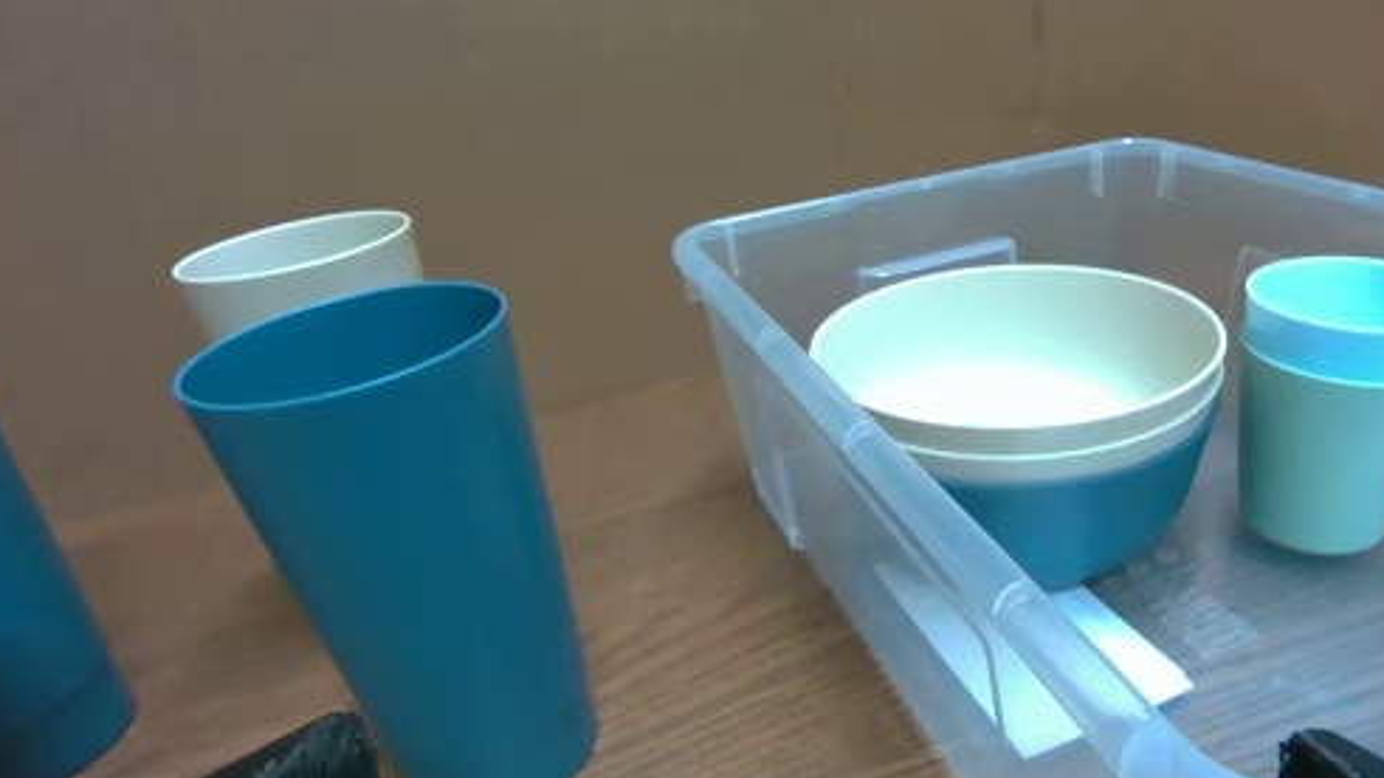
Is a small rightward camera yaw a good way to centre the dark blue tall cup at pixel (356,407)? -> no
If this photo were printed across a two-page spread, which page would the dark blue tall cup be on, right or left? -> left
